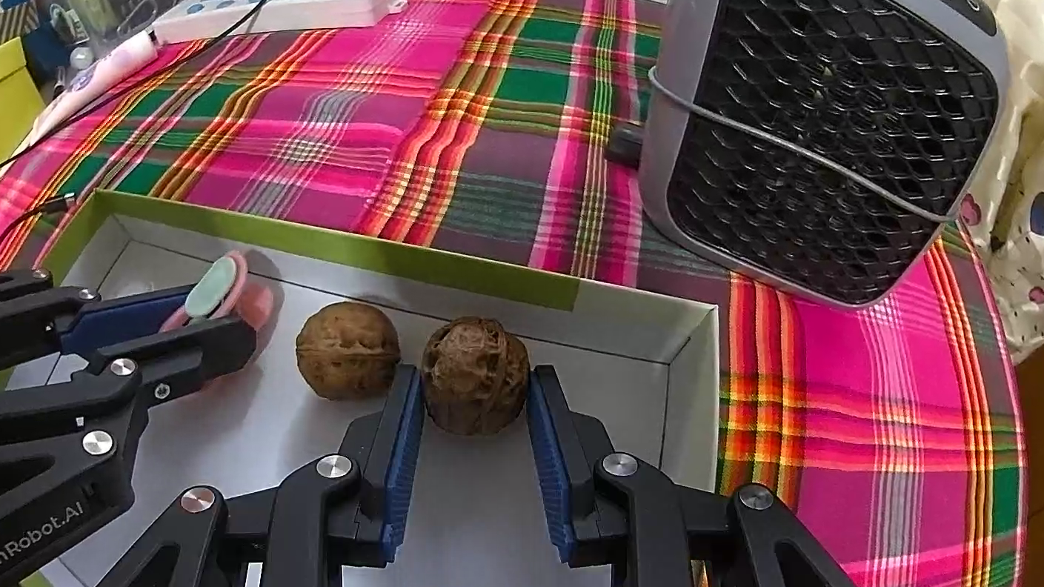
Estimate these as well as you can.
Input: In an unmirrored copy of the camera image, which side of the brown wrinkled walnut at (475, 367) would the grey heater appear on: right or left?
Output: Right.
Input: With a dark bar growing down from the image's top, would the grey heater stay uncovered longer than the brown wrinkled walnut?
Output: No.
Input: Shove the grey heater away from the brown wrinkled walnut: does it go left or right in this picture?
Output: Right.
